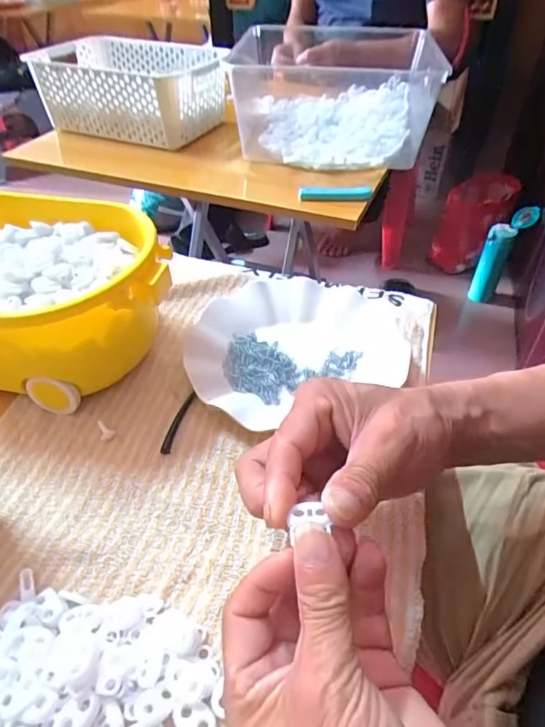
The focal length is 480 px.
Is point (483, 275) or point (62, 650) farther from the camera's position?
point (483, 275)

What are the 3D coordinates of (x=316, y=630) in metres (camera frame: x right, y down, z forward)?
(0.017, 0.104, 0.188)

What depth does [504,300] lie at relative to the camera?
141.3cm

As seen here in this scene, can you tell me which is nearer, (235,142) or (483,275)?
(235,142)

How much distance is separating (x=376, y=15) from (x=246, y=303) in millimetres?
1224

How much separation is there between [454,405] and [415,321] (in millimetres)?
186

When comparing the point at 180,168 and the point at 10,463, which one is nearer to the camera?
the point at 10,463

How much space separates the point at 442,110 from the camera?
1.632 meters

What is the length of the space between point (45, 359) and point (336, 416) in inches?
8.36

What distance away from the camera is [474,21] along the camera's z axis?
4.517 ft

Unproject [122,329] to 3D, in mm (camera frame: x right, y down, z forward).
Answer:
(-110, -25, 351)

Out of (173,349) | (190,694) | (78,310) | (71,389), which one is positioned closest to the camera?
(190,694)

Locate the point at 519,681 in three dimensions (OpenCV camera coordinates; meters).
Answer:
(0.159, 0.204, 0.309)

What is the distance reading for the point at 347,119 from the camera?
826 millimetres

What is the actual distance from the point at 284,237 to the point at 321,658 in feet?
4.573

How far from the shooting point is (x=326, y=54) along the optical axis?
3.414 ft

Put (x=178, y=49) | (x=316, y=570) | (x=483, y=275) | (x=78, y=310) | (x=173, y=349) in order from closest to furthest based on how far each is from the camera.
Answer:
(x=316, y=570)
(x=78, y=310)
(x=173, y=349)
(x=178, y=49)
(x=483, y=275)

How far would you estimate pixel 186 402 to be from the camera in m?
0.384

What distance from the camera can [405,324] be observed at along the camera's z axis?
1.482ft

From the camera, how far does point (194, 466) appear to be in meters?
0.342

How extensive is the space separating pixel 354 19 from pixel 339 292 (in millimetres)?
1051

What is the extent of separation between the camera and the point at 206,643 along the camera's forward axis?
26.0cm

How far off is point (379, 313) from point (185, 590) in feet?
0.969
